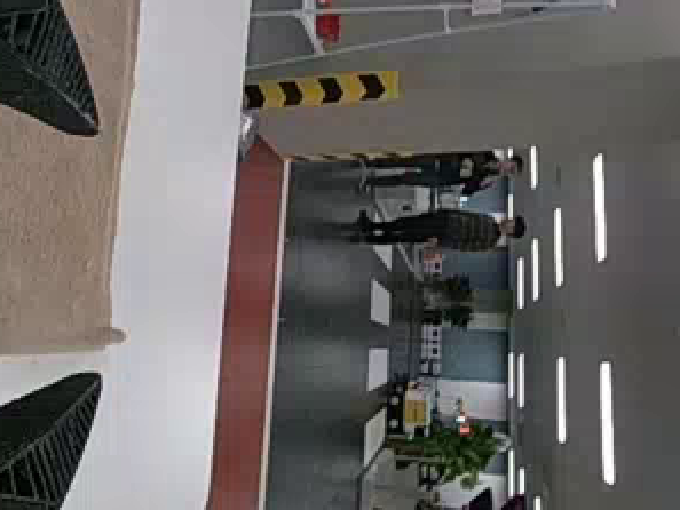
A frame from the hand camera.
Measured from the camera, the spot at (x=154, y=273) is 0.42 meters away.
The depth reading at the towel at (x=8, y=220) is 0.26 meters.
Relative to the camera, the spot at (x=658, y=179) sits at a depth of 4.47 meters.
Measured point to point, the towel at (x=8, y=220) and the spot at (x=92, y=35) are 0.15 meters apart.
